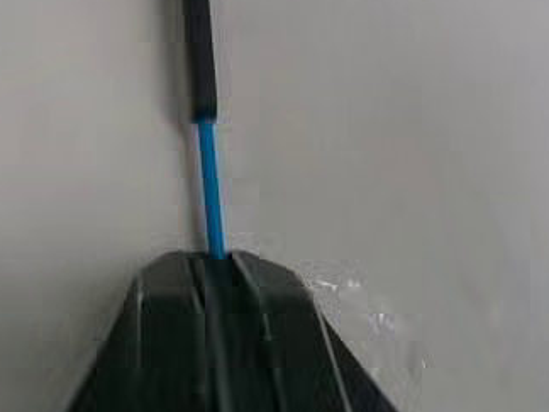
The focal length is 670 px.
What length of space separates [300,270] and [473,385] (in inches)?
1.28

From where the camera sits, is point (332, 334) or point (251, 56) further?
point (251, 56)

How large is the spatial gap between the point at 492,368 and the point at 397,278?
20mm

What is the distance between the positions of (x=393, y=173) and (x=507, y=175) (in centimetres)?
2.0

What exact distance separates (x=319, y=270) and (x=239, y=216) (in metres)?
0.01

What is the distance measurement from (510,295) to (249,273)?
5.0cm

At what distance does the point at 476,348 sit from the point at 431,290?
0.037 feet

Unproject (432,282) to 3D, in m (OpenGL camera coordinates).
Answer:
(0.025, -0.012, -0.110)

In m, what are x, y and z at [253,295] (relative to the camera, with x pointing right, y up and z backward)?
(-0.003, -0.010, -0.075)

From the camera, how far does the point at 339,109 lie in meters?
0.11

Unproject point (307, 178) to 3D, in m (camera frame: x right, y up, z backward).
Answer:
(0.005, 0.004, -0.109)

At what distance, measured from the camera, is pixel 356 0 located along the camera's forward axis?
0.12m

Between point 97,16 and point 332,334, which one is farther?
point 97,16

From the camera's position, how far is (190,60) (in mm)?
106

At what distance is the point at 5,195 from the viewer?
0.10 m

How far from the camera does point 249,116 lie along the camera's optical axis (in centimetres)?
10.9

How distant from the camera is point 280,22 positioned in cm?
11.3

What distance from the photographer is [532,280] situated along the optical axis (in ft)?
0.37

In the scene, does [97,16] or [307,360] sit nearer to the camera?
[307,360]

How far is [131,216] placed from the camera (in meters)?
0.10

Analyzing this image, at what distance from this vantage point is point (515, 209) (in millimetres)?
115
